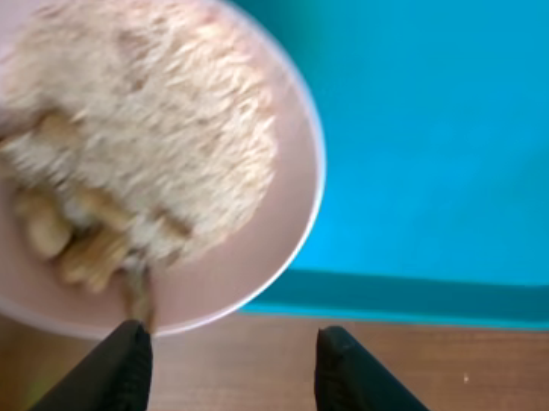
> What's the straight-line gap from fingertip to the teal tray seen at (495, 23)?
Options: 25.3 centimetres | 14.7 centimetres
14.7 centimetres
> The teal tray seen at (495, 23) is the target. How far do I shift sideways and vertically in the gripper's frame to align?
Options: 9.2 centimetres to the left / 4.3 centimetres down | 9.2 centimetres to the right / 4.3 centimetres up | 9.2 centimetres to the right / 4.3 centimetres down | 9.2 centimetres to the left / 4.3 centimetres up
9.2 centimetres to the right / 4.3 centimetres up
